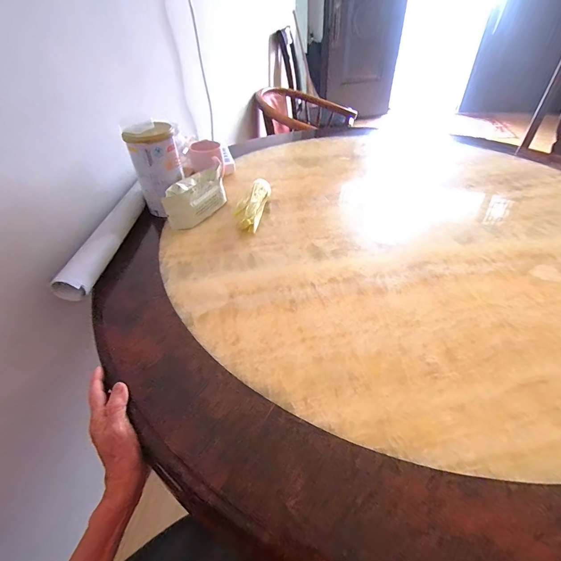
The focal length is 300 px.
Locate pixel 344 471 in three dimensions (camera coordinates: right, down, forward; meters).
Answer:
(0.067, 0.197, 0.312)

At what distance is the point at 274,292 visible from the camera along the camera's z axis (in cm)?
51.2

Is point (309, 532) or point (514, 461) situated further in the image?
point (514, 461)

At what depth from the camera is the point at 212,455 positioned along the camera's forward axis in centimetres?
33.0

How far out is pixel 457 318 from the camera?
1.516ft

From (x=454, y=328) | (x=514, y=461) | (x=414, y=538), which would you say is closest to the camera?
(x=414, y=538)

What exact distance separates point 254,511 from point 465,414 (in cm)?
25.9

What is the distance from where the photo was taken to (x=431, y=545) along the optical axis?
0.888ft

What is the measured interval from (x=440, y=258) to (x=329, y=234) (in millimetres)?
220

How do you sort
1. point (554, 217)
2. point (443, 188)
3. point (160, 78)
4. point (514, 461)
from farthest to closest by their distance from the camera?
point (160, 78) → point (443, 188) → point (554, 217) → point (514, 461)

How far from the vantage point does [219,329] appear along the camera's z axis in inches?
17.79

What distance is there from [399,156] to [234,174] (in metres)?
0.534

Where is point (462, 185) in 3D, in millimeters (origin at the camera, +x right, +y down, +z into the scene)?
(486, -253, 804)

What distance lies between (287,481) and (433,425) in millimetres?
177

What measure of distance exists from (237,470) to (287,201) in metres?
0.588

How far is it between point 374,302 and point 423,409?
17.7cm

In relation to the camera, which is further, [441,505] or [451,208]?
[451,208]

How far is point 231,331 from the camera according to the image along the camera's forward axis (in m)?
0.450

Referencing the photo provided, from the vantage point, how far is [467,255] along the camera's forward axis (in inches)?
22.98

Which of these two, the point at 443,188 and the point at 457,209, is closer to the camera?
the point at 457,209

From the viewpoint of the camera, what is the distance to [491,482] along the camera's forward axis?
0.304 metres

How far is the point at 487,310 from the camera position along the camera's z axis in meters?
0.473

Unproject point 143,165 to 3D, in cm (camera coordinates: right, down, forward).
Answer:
(-28.4, -23.8, 62.6)
